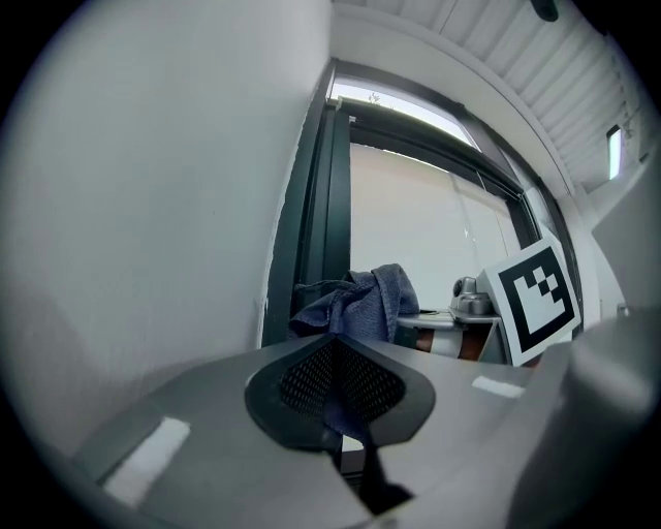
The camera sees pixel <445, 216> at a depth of 14.2 inches.
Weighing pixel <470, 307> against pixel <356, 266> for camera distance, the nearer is pixel <470, 307>.
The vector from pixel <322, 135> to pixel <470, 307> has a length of 13.3 inches.
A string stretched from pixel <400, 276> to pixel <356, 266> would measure 6.2 inches.
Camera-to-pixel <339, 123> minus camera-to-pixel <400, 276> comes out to 6.1 inches.
